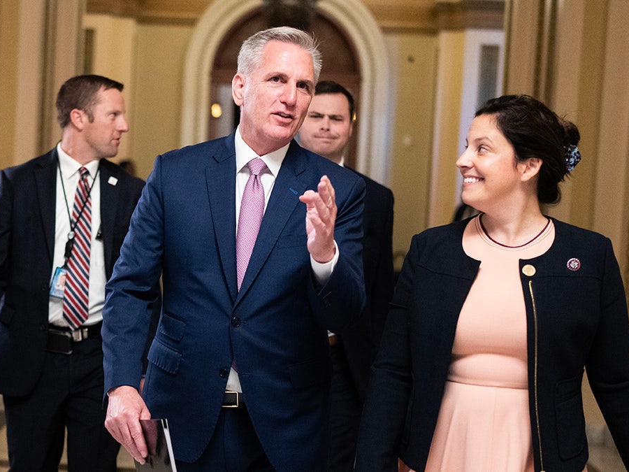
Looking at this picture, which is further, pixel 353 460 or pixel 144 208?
pixel 353 460

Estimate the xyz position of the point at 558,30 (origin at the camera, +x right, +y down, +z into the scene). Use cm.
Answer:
(173, -146, 663)

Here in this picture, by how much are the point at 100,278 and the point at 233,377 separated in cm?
134

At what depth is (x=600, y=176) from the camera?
6.42 meters

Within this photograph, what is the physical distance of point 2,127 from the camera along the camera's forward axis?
23.0ft

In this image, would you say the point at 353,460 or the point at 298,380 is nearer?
the point at 298,380

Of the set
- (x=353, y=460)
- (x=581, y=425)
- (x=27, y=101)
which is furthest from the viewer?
(x=27, y=101)

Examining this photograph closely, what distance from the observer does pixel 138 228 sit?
258 cm

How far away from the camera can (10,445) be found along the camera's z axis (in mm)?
3691

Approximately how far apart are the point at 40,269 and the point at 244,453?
152 cm

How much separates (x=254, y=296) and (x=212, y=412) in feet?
1.09

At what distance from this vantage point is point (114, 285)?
256 cm

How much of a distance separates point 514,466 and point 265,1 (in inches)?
337

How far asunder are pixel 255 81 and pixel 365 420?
0.96 m

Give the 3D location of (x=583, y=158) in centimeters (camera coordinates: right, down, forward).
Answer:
(191, -55, 664)

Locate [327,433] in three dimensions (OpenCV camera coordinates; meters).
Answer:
(0.04, 0.57, 2.69)

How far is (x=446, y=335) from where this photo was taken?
2.40m

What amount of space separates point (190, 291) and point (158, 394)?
0.98 ft

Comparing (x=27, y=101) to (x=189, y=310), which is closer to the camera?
(x=189, y=310)

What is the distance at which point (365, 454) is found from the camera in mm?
2399

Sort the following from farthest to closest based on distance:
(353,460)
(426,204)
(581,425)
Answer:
(426,204) → (353,460) → (581,425)

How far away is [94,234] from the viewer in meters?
3.77

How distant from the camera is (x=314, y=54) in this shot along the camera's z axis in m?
2.66
